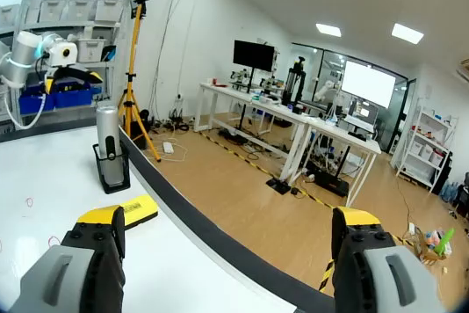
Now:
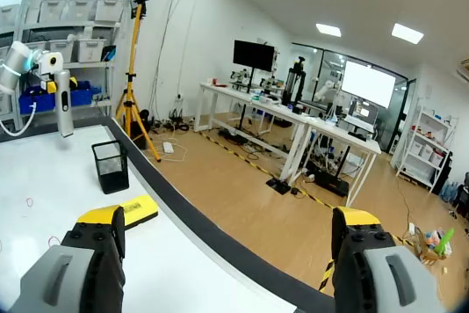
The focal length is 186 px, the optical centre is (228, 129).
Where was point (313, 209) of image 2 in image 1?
[313, 209]
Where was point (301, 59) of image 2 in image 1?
[301, 59]
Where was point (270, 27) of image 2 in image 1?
[270, 27]
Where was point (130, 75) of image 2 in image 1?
[130, 75]
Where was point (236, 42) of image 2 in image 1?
[236, 42]
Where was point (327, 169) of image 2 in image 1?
[327, 169]
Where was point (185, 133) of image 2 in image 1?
[185, 133]
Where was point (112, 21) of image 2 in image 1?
[112, 21]
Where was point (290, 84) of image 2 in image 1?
[290, 84]
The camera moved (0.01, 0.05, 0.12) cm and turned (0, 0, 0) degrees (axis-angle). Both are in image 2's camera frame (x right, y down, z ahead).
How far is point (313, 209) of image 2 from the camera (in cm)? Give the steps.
In image 1: (313, 209)
Lens distortion: too large to triangulate
Estimated depth ≈ 154.9 cm
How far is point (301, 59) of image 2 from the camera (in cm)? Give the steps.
In image 1: (301, 59)
Lens distortion: too large to triangulate
Estimated depth ≈ 387.6 cm
